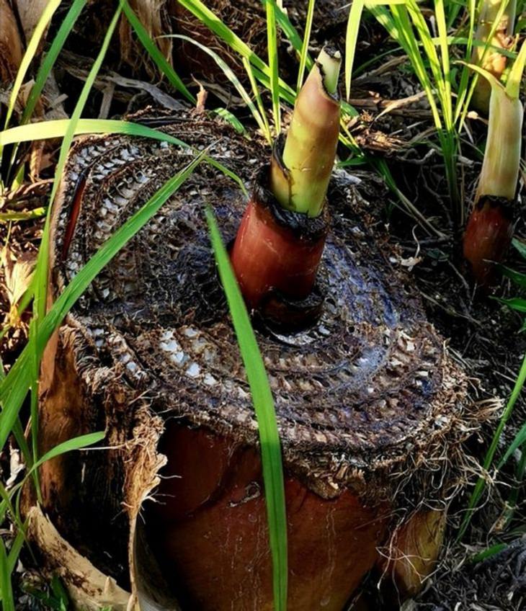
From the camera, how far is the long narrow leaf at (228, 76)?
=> 0.755 m
